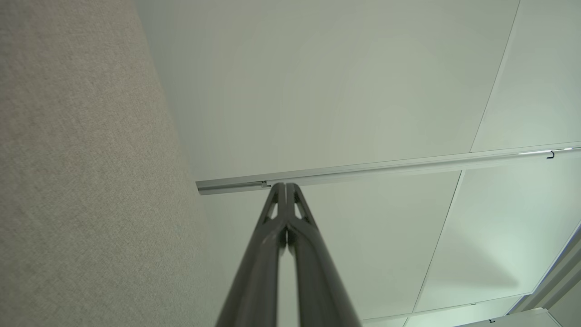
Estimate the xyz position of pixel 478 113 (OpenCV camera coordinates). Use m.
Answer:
(0.665, -0.211, 0.765)

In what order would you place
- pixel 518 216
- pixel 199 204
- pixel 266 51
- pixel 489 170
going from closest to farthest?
pixel 199 204 < pixel 266 51 < pixel 489 170 < pixel 518 216

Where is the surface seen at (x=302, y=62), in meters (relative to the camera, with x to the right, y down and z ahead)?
(0.032, -0.314, 0.629)

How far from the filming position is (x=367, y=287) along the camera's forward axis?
1212 mm

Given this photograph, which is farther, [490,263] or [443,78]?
[490,263]

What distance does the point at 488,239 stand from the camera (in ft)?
3.692

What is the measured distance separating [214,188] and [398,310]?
4.548 ft

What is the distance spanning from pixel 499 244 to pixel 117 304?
5.370 ft

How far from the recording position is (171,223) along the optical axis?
0.309 metres

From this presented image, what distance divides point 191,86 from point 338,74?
42.8cm

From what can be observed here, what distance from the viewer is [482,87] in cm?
71.7

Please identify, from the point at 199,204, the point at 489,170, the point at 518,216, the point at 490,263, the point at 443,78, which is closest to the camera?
the point at 199,204

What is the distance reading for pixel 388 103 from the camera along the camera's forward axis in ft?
2.346

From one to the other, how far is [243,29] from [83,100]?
50.2 cm

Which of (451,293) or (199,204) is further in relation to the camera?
(451,293)

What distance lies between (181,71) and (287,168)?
0.436m

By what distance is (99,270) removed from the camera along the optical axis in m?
0.178

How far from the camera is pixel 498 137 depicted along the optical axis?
81.6 centimetres

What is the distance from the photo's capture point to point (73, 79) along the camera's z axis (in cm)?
17.6

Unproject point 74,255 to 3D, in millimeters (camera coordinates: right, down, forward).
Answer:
(-163, 63, 158)

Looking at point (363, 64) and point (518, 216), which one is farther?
point (518, 216)

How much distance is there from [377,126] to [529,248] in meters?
1.334

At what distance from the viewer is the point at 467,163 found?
869 millimetres
